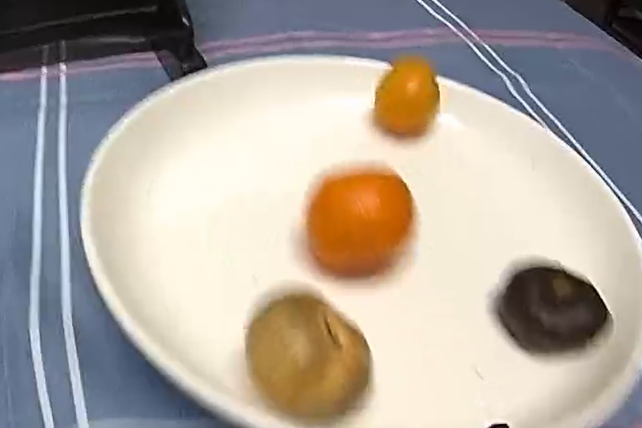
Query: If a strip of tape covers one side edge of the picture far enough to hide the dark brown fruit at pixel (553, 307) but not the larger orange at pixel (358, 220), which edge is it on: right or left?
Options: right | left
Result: right
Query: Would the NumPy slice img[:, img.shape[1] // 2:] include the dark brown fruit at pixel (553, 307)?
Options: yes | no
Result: yes
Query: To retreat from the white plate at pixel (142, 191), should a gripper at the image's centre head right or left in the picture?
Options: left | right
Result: right
